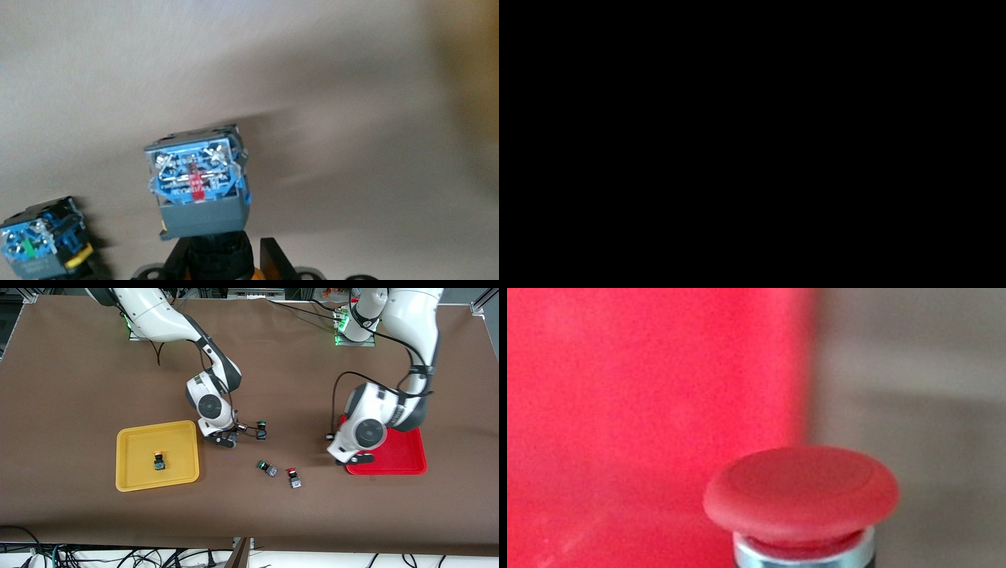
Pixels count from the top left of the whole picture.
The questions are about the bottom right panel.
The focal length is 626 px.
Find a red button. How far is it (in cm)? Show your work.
Position in the image: (800, 494)
Opposite edges: (704, 497), (899, 497)
Size in the image = 899 - 704 = 195 px
True size ≈ 4.0 cm
Distance = focal length * true size / size in the image = 626 * 4.0 / 195 = 12.8 cm
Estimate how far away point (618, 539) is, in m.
0.31
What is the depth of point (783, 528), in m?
0.12
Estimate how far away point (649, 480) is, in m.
0.30
